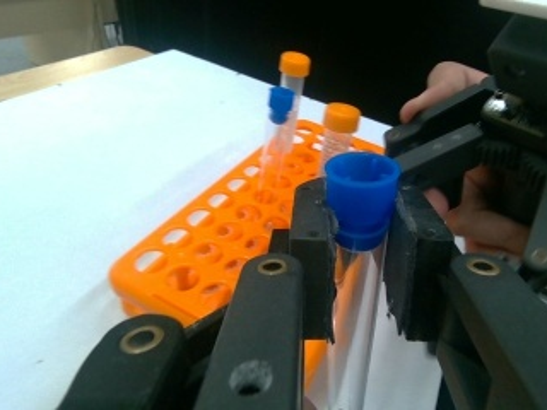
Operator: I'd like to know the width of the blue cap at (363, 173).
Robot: 1.7 centimetres.
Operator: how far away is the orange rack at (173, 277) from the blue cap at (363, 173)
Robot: 15.0 centimetres.
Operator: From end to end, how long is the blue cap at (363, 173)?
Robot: 2.6 centimetres.
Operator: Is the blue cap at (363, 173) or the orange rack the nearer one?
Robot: The blue cap.
